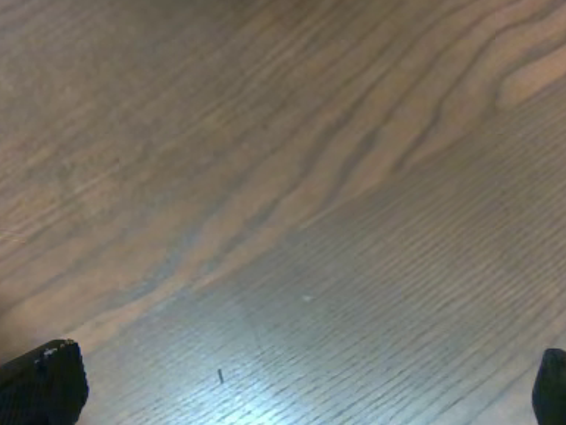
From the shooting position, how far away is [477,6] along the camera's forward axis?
28.9 centimetres

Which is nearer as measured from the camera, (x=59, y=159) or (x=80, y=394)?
(x=80, y=394)

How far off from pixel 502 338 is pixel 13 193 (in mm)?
314

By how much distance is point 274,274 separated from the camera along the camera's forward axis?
29.4 cm

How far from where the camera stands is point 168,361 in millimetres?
295

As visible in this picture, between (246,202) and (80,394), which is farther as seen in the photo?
(246,202)

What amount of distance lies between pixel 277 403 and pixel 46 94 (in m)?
0.234

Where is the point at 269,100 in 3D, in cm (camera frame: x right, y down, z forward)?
(-0.8, -6.8, 29.0)

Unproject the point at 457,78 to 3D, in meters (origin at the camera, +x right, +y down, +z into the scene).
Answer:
(0.109, -0.083, 0.291)

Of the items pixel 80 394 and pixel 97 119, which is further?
pixel 97 119

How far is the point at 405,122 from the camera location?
0.292 meters

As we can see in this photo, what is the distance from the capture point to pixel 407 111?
11.47 inches

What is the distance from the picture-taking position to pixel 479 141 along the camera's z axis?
0.960ft

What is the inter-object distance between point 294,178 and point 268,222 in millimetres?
31

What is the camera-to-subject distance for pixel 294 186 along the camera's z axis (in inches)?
11.51

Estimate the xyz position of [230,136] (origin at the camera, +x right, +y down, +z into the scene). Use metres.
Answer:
(-0.032, -0.046, 0.291)

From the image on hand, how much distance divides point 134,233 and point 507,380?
25.2 centimetres

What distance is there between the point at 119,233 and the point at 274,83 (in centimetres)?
13.0

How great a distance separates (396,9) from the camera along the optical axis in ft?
0.947

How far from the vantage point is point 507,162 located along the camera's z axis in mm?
293

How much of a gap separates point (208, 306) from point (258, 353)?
0.042 m
